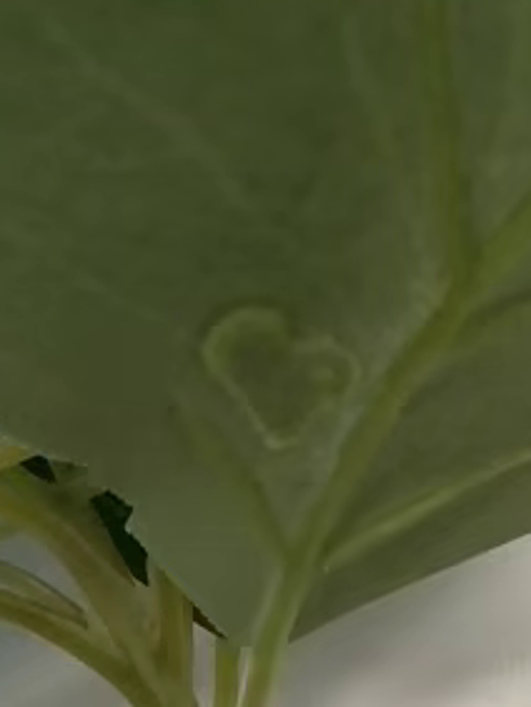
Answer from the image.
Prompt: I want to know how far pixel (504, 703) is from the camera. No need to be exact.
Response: Around 114 millimeters.

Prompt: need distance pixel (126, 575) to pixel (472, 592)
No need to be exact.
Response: Around 42 millimeters.

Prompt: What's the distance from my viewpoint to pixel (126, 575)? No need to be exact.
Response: Around 107 millimeters.

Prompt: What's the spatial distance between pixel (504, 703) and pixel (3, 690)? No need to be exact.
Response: Around 59 millimeters.

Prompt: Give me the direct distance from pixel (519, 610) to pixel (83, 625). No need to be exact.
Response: Around 53 millimeters.

